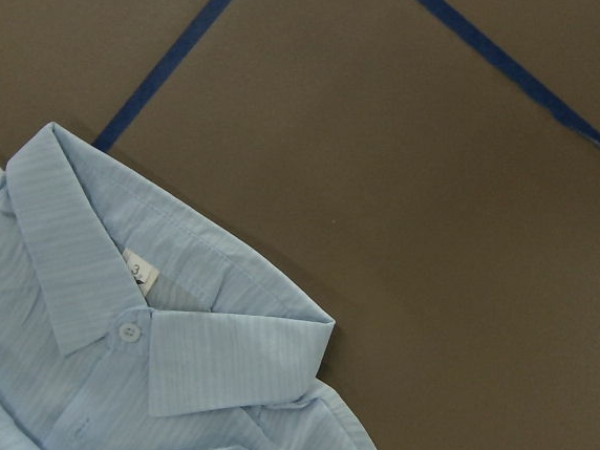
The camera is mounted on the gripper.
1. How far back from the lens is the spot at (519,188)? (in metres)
~0.273 m.
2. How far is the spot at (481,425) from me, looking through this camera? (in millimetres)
~277 mm.
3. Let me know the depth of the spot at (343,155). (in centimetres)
~28.0 cm.
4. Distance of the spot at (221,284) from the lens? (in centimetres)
~28.4 cm.
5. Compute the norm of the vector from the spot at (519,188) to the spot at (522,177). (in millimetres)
~6 mm.
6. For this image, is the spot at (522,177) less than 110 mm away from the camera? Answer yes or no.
No.
